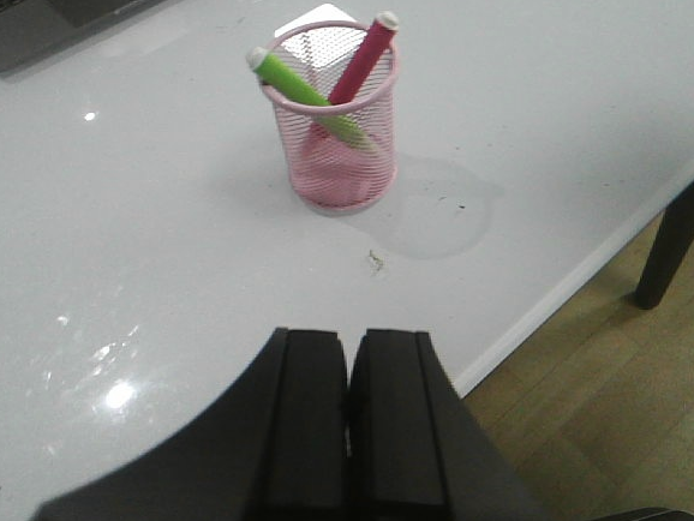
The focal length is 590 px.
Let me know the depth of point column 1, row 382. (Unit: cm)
Approximately 36.9 cm.
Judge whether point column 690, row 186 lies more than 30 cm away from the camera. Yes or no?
Yes.
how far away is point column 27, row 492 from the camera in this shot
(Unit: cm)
Approximately 33.0 cm.
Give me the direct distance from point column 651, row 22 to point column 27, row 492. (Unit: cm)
Approximately 57.9 cm.
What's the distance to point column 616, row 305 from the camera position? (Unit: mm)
Approximately 1229 mm.
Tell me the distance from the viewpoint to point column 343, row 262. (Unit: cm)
Approximately 39.6 cm.
